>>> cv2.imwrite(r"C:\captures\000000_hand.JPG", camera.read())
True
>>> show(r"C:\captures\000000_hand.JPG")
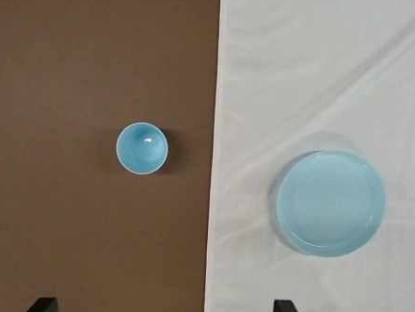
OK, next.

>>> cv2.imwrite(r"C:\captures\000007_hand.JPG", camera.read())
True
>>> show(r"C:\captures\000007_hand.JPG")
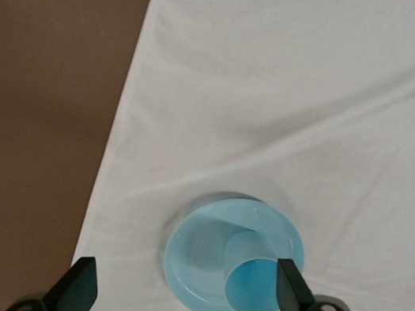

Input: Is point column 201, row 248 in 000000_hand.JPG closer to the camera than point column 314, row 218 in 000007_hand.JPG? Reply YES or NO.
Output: NO
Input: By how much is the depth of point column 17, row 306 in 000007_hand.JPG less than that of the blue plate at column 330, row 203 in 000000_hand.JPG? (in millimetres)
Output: 532 mm
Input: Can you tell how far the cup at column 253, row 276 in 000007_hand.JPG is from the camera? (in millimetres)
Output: approximately 382 mm
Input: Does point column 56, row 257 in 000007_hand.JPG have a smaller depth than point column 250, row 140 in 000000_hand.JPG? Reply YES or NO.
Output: YES
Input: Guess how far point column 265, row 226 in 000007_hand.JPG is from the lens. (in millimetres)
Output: approximately 396 mm
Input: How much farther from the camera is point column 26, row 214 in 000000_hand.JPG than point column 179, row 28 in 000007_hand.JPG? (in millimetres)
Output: 274 mm
